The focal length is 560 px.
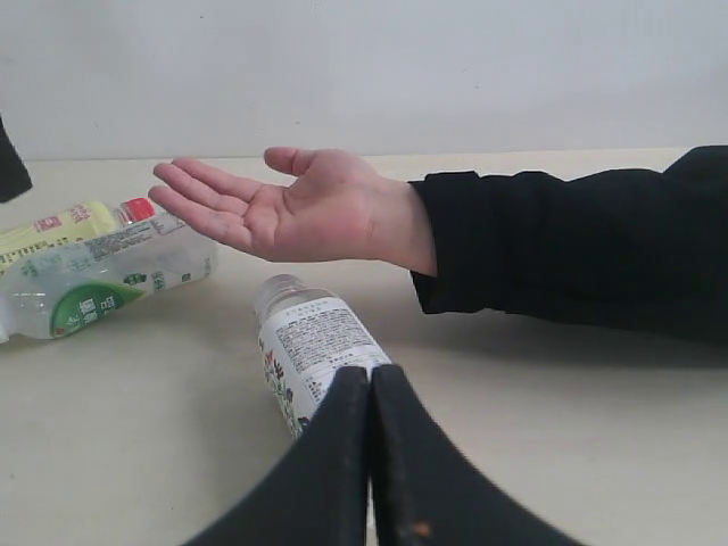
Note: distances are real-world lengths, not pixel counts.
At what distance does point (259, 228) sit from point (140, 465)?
15.4 cm

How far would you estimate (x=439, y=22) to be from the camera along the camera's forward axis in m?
0.607

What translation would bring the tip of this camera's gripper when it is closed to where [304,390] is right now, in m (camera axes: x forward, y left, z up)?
(0.171, 0.032, -0.039)

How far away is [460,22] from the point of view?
1.991ft

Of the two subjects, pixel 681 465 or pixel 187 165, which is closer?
pixel 681 465

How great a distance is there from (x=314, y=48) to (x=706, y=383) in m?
0.490

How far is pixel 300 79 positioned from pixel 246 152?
11.9 centimetres

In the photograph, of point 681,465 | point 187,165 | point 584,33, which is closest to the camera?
point 681,465

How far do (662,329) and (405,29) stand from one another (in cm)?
42.0

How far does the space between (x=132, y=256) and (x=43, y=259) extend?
0.060 meters

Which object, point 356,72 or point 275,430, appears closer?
point 275,430

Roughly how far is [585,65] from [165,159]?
1.666 ft

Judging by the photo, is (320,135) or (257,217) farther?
(320,135)

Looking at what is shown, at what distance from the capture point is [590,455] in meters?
0.330

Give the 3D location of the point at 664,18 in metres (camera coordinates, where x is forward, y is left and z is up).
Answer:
(0.600, -0.320, 0.246)

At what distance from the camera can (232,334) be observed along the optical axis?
0.421 m

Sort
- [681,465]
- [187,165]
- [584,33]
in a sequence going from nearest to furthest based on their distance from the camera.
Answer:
[681,465], [187,165], [584,33]

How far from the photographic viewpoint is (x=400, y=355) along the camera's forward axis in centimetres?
40.0

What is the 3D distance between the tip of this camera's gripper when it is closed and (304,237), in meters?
0.224

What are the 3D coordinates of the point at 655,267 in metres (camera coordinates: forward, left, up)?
(0.311, -0.161, -0.009)

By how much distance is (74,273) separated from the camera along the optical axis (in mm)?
408

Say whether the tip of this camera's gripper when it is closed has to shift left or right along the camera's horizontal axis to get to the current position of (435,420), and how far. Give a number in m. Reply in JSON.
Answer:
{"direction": "right", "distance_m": 0.044}

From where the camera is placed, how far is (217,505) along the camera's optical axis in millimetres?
305

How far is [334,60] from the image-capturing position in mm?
633

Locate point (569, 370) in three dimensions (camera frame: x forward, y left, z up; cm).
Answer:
(38.8, -14.2, -8.2)

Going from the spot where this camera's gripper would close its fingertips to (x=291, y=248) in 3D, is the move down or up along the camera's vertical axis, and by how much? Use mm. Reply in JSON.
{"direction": "up", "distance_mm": 35}

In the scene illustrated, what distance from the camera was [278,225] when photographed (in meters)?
0.346
